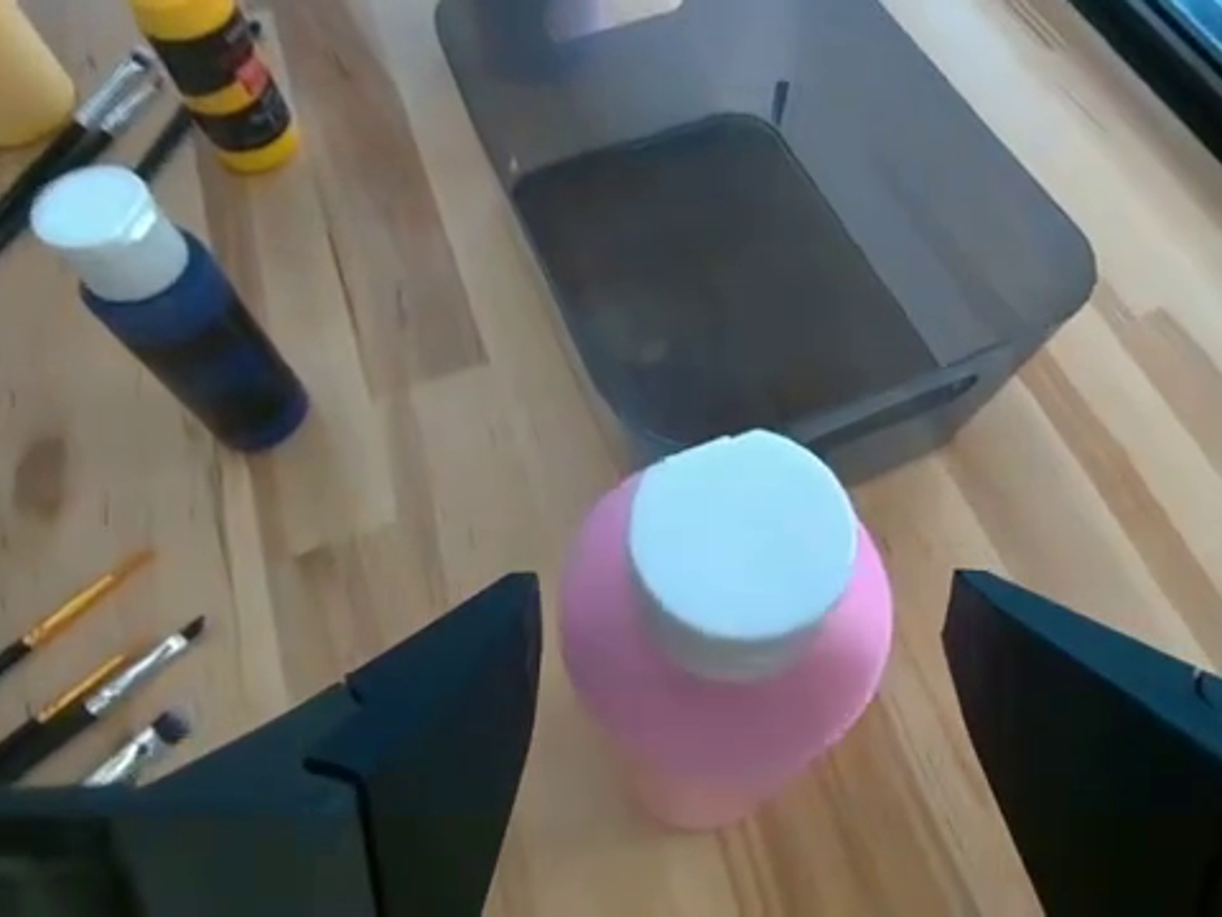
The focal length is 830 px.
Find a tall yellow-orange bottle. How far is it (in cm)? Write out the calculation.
Position in the image: (189, 49)
Edge pixels: (183, 96), (258, 52)
Span in the image = sqrt((258 - 183)^2 + (96 - 52)^2) = 87 px
Physical span ≈ 3.2 cm
Distance = focal length * physical span / span in the image = 830 * 3.2 / 87 = 30.5 cm
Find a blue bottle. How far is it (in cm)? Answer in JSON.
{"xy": [156, 289], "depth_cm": 21.3}
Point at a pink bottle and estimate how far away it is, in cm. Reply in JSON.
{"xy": [726, 602], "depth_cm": 9.1}
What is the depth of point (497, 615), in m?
0.09
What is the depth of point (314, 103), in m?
0.36
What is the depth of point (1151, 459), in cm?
28.7
